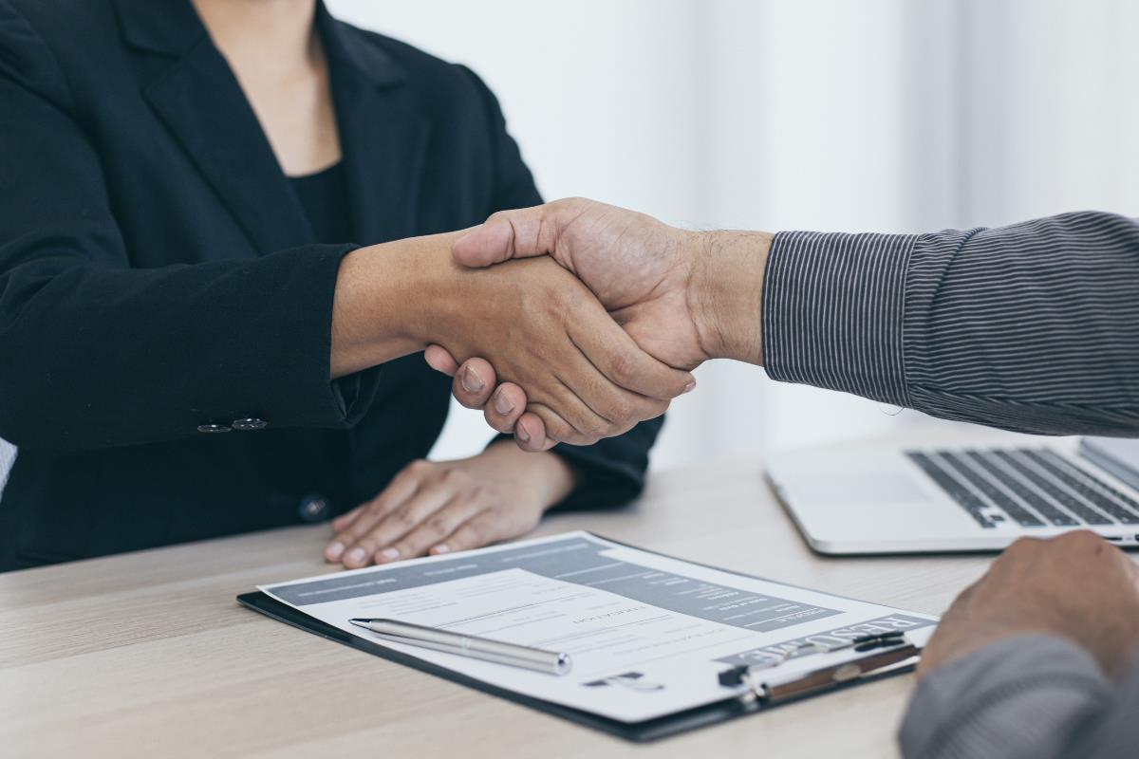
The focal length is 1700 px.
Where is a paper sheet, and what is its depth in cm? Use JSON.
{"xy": [597, 620], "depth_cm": 94.1}
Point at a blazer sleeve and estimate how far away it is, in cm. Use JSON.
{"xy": [605, 455], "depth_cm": 132.0}
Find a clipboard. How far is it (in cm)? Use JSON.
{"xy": [659, 726], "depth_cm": 79.1}
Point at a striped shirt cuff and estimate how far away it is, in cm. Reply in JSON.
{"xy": [838, 312], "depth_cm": 107.8}
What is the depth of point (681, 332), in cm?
118.6
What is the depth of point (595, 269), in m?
1.179
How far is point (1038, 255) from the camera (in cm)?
99.7
